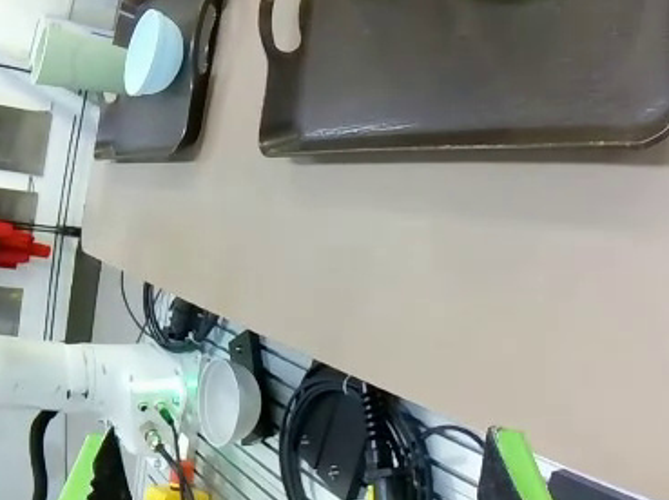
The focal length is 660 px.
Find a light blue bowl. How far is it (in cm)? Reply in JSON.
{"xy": [153, 62], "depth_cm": 76.3}
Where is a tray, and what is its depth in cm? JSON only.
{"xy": [568, 53], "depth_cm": 33.7}
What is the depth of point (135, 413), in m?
1.001
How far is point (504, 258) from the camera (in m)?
0.374
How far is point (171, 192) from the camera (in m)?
0.812
